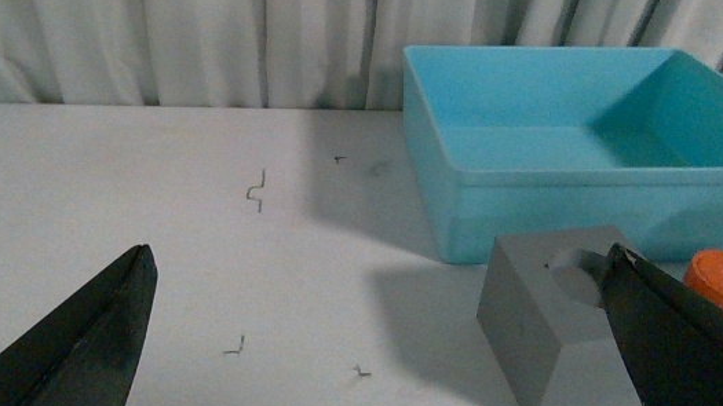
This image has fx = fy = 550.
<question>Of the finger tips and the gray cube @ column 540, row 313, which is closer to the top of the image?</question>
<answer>the finger tips</answer>
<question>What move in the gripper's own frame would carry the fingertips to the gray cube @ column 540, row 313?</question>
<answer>0.119 m right, 0.176 m down and 0.143 m forward</answer>
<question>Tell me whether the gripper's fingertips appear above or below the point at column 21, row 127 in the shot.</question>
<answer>below</answer>
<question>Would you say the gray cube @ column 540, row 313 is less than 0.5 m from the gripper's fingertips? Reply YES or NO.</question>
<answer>YES</answer>
